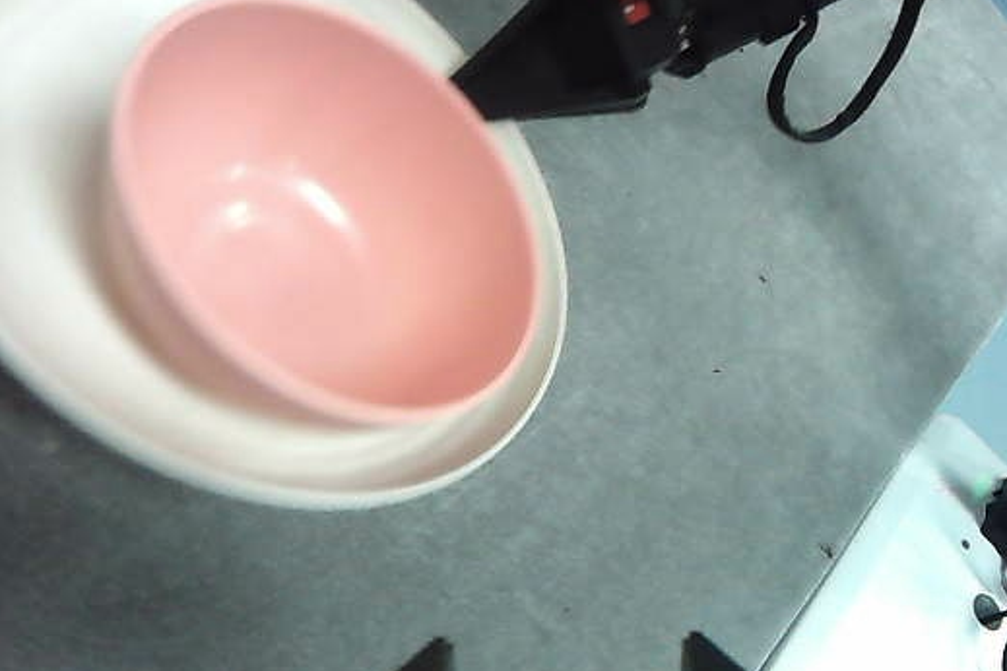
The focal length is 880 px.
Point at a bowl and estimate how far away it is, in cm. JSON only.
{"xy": [326, 247], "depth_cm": 31.2}
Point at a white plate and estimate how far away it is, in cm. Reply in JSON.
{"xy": [33, 57], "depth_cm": 25.8}
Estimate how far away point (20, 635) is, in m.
0.268
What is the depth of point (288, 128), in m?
0.293
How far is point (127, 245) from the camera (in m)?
0.243
